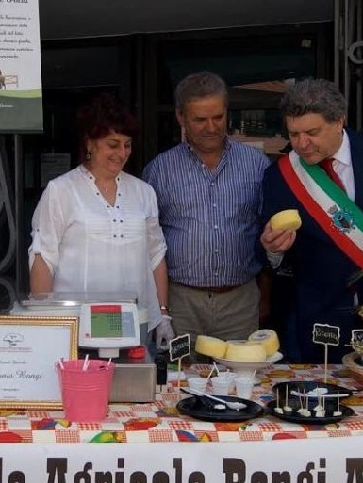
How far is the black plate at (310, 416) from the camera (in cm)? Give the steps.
Opposite edges: (267, 412), (353, 410)
Real span ≈ 20.0 cm
Span in pixels = √((353 - 267)² + (412 - 410)²) = 86 px
Focal length ≈ 820 px
Depth = focal length × real span / span in pixels = 820 × 20.0 / 86 = 190.7 cm
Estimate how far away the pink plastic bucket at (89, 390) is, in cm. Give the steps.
Opposite edges: (85, 358), (85, 423)
Real span ≈ 14.6 cm
Span in pixels = 423 - 358 = 65 px
Depth = focal length × real span / span in pixels = 820 × 14.6 / 65 = 184.2 cm
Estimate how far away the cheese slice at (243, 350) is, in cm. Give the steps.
Opposite edges: (226, 352), (266, 352)
Real span ≈ 10.6 cm
Span in pixels = 266 - 226 = 40 px
Depth = focal length × real span / span in pixels = 820 × 10.6 / 40 = 217.3 cm
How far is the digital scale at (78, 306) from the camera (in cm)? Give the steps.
Opposite edges: (30, 296), (152, 401)
Real span ≈ 39.8 cm
Span in pixels = √((152 - 30)² + (401 - 296)²) = 161 px
Depth = focal length × real span / span in pixels = 820 × 39.8 / 161 = 202.7 cm
